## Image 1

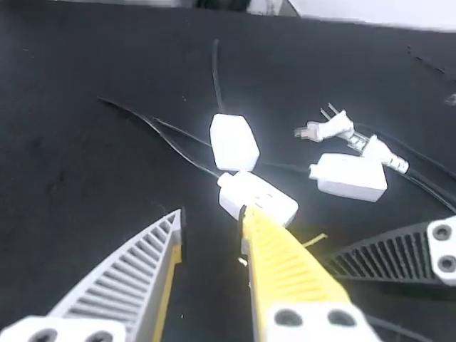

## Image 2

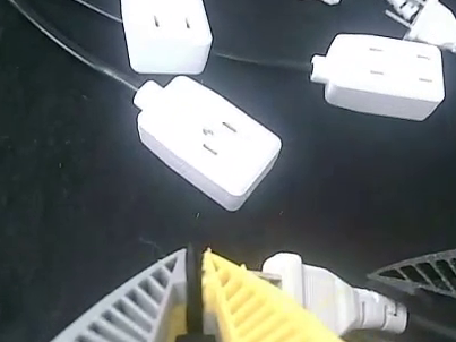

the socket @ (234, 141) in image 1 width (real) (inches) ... 1.3
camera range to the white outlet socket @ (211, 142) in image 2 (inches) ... 7.2
